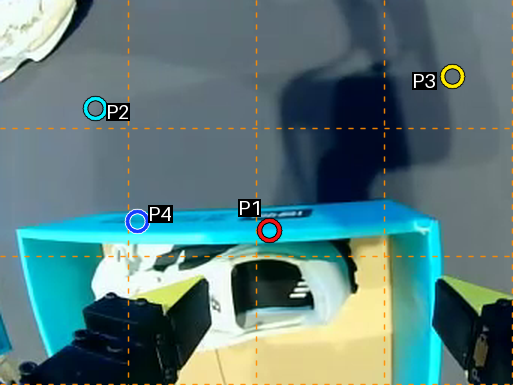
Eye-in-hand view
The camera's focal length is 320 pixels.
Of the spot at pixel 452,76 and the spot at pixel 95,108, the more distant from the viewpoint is the spot at pixel 95,108.
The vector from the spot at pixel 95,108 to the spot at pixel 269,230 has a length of 0.33 metres.
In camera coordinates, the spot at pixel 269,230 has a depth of 0.20 metres.
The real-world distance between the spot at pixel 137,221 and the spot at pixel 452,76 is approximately 0.37 metres.
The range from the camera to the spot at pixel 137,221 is 0.30 metres.
